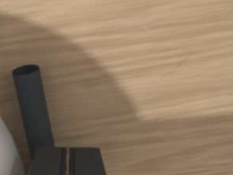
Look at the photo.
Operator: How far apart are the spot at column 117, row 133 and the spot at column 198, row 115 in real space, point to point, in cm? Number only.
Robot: 2.2
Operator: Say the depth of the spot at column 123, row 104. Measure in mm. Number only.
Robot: 129
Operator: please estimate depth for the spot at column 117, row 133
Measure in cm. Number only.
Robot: 13.2
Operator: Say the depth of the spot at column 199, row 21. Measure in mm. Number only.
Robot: 123
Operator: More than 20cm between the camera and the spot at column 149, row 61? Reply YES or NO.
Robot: NO.
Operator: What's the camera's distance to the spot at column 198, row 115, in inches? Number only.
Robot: 5.2
